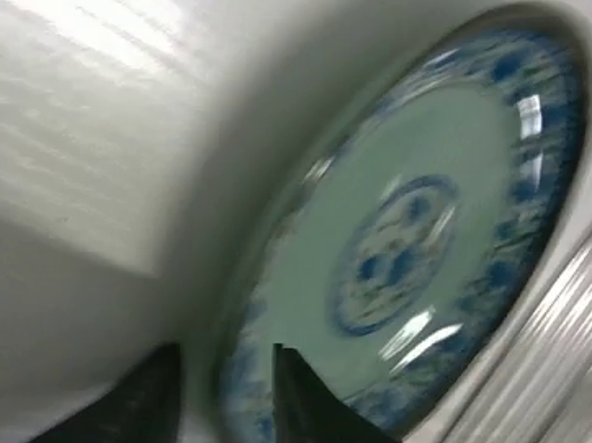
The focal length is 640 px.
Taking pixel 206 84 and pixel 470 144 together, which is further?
pixel 470 144

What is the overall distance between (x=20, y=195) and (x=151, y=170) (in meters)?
0.024

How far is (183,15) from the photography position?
107 mm

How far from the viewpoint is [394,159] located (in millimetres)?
159

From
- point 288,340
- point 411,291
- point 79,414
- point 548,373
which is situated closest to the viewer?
point 79,414

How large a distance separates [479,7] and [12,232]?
12.2cm

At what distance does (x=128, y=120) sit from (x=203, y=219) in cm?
3.0

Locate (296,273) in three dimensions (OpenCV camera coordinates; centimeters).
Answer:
(0.0, 1.3, 15.5)

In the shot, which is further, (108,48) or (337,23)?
(337,23)

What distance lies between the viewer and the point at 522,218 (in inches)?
8.36

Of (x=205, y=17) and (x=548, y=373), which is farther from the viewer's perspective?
(x=548, y=373)

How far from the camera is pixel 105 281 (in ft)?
0.397

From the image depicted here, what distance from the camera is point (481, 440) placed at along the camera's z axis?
0.370 meters

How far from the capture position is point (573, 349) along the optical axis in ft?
1.343

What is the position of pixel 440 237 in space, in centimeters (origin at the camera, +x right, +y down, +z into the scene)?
(4.2, 0.5, 19.3)

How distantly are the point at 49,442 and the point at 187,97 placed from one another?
0.206 feet

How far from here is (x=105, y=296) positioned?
0.123 metres

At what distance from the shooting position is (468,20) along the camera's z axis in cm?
16.1

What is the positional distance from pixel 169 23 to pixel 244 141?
3.1cm

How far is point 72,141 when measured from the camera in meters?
0.103

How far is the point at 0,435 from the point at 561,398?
16.82 inches

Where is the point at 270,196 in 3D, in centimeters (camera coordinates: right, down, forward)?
(-0.6, -0.5, 14.3)

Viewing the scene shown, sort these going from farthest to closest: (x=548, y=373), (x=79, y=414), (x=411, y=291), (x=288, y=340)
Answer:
(x=548, y=373)
(x=411, y=291)
(x=288, y=340)
(x=79, y=414)
